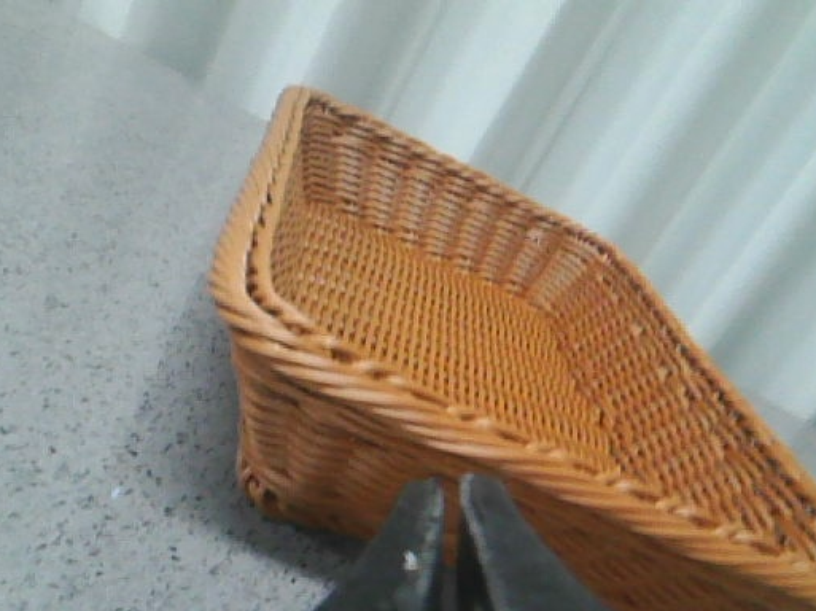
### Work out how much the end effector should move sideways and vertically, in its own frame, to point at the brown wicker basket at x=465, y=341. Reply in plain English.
The gripper should go 0.5 inches to the right and 2.4 inches down.

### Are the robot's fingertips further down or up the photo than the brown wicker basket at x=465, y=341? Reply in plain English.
In the photo, the robot's fingertips appear further down.

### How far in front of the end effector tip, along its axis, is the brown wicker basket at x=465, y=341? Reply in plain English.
Something like 10.7 inches.

